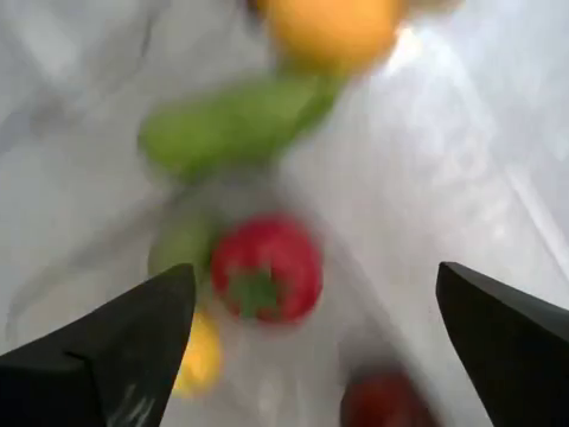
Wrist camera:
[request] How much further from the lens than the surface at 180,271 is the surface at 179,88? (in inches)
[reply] 6.6
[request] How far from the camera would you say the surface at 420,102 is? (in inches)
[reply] 9.8
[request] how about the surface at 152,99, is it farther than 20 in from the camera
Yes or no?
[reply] No
